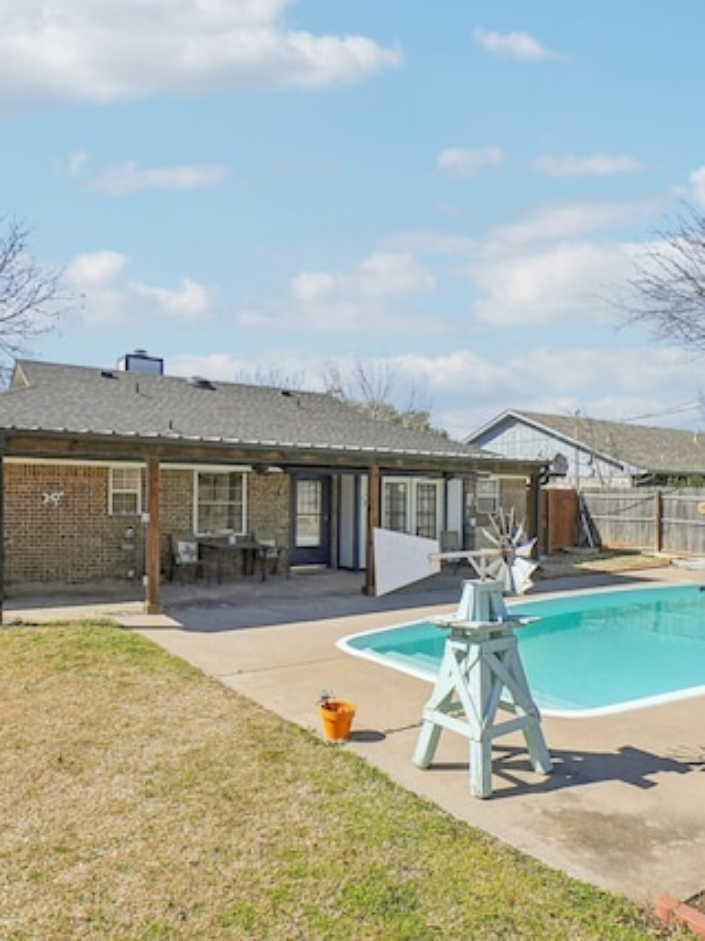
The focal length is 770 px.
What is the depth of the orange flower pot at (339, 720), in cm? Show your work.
Opposite edges: (337, 699), (337, 742)
True size: about 30.5 cm
Size in pixels = 742 - 699 = 43 px
Depth = focal length * true size / size in pixels = 770 * 30.5 / 43 = 546.2 cm
